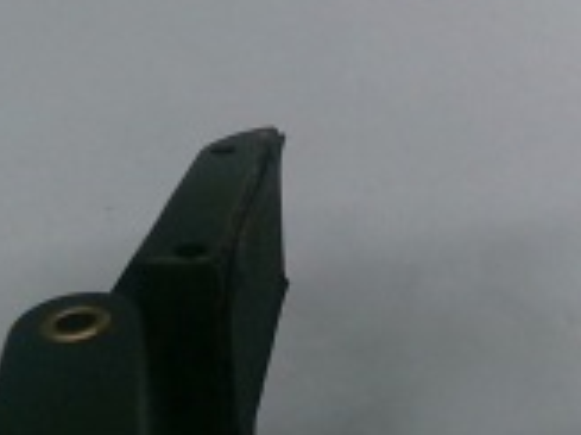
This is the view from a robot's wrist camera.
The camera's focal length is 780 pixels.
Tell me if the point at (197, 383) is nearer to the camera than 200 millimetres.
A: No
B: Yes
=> B
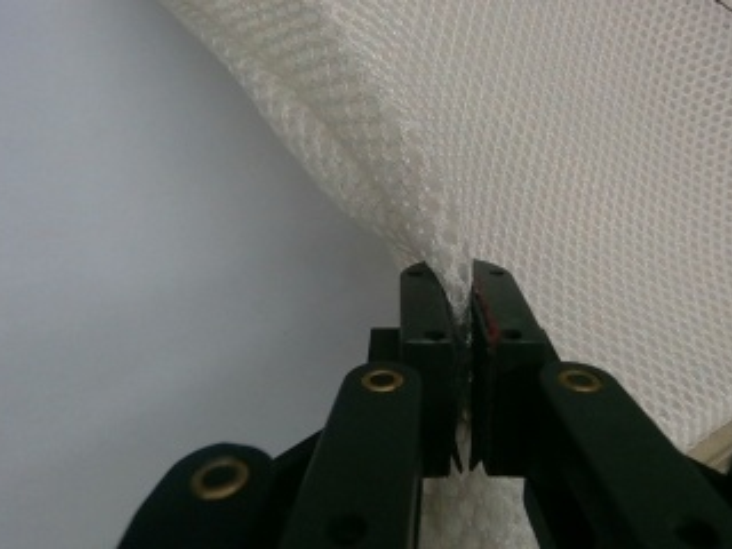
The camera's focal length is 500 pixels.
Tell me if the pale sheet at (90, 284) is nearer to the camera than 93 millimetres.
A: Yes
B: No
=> B
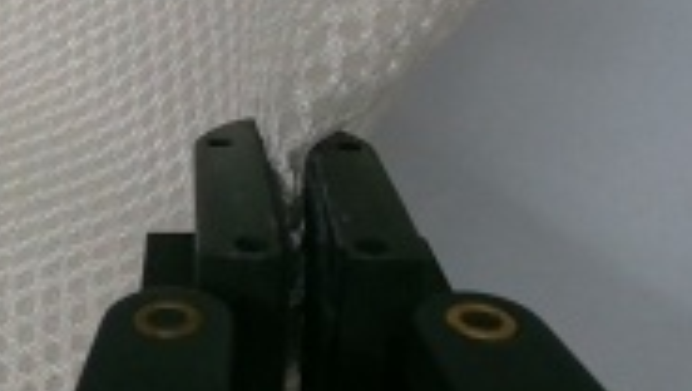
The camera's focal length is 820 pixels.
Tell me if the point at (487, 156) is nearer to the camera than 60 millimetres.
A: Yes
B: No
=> B
